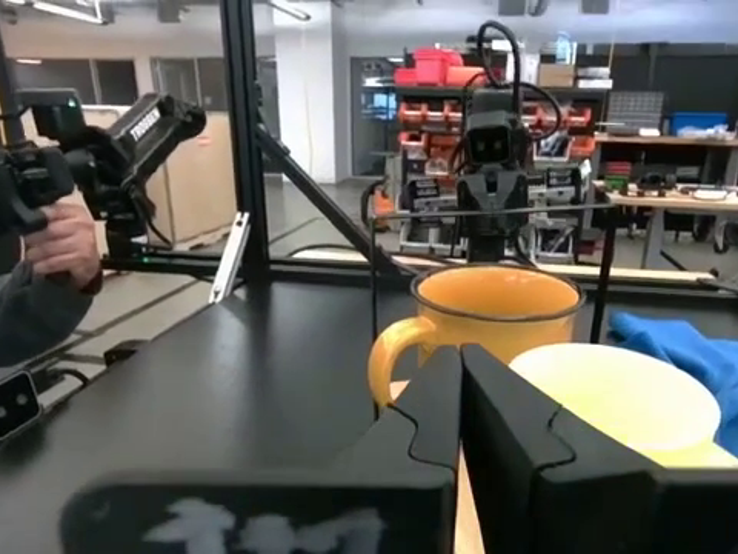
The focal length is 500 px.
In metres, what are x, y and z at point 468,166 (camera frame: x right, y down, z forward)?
(0.111, -0.122, 0.544)

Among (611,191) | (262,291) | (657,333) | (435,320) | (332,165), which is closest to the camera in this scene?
(435,320)

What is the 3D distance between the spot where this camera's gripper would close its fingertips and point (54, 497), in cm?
35.6

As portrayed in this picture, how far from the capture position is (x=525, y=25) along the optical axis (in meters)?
3.603

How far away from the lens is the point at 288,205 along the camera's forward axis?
12.316ft

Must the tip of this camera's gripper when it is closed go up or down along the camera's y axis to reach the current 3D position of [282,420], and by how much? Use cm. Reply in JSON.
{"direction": "down", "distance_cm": 10.4}

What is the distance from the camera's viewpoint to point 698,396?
0.631ft

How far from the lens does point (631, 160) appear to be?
10.920 feet

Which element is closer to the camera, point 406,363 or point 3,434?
point 3,434

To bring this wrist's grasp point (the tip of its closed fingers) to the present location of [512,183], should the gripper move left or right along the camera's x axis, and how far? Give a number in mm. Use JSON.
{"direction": "right", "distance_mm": 128}

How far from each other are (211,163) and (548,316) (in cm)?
385.9

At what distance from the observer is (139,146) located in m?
0.794

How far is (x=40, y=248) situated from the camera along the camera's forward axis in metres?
0.501

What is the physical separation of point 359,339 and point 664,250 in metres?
3.265

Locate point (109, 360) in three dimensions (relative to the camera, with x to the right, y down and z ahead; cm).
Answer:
(-27.3, 8.9, 55.0)

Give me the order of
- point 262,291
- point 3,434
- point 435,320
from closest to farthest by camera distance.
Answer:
point 435,320
point 3,434
point 262,291

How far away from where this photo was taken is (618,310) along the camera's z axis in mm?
604

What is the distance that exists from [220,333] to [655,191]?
1974mm

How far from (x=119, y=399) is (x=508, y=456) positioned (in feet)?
1.542

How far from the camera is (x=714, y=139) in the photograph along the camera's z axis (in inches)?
121.06

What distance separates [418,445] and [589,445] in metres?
0.022

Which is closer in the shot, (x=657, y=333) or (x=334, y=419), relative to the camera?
(x=334, y=419)

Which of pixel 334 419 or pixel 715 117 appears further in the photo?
pixel 715 117

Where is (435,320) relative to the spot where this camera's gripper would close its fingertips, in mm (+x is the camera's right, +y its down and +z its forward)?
(20, 7, 181)

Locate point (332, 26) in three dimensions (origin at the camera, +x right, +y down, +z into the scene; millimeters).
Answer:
(-320, -2280, 4561)

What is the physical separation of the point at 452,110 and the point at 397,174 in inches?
14.19

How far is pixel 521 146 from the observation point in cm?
52.5
